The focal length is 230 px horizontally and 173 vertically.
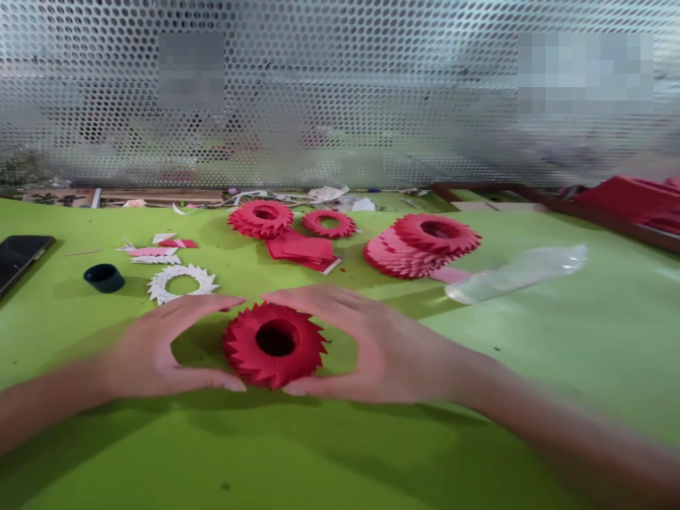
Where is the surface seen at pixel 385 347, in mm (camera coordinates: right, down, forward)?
(27, 85, 192)

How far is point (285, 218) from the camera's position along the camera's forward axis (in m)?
0.368

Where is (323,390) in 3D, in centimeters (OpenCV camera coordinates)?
(-1.2, 13.1, 18.0)

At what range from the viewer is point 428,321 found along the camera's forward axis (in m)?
0.370

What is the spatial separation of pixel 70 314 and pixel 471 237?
51.5cm

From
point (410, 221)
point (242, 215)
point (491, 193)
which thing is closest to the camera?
point (242, 215)

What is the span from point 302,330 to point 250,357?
5.8cm

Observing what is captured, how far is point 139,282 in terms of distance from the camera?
0.230m

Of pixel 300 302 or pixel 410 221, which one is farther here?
pixel 410 221

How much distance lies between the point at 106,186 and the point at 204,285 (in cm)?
41.3

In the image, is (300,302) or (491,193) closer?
(300,302)

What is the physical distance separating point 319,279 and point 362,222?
0.203m

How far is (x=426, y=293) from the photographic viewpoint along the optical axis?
0.409 m

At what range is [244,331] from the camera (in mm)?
190

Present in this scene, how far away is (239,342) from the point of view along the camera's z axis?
18.2cm

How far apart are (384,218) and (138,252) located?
0.459 meters

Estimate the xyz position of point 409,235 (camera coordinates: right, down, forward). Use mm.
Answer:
(79, -33, 364)

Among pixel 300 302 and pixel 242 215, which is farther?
pixel 242 215

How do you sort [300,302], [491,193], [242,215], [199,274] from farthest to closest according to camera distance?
[491,193] > [242,215] > [199,274] > [300,302]

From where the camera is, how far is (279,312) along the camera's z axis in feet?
0.715

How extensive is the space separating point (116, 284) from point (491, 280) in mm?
467

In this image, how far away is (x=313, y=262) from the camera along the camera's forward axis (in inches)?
14.61

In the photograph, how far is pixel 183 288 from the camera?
0.254 meters
